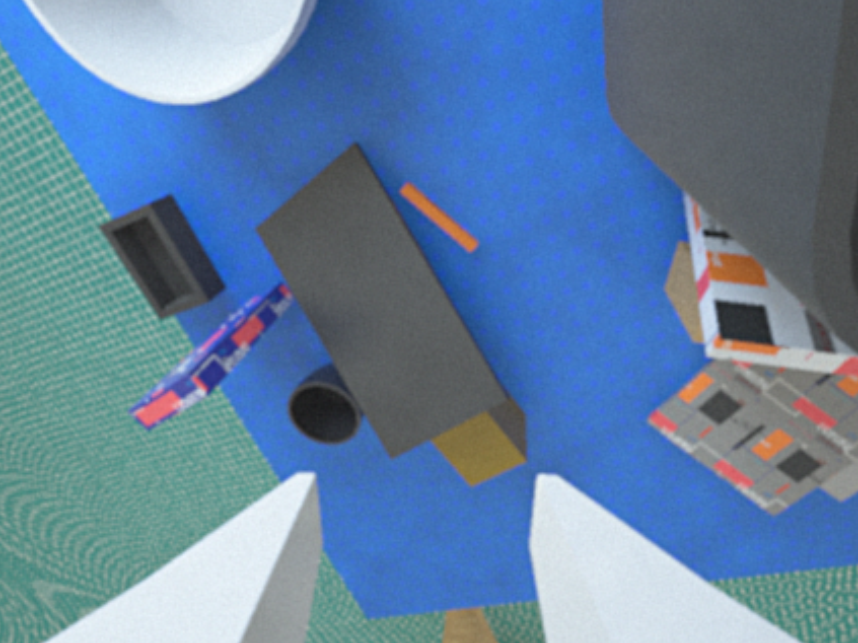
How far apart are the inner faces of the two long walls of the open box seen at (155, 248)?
Roughly 38 mm.
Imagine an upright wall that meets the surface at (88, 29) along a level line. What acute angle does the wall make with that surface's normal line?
Roughly 79 degrees.
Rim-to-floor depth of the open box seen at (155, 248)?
Roughly 25 mm.
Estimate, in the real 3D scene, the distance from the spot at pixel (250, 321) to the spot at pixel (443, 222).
Roughly 162 mm.
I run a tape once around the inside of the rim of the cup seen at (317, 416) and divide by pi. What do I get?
Roughly 59 mm.
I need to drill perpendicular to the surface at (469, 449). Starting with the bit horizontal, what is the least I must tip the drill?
Roughly 90 degrees.
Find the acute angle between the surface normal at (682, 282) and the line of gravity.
Roughly 90 degrees.
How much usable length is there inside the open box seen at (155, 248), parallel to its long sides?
Roughly 72 mm.
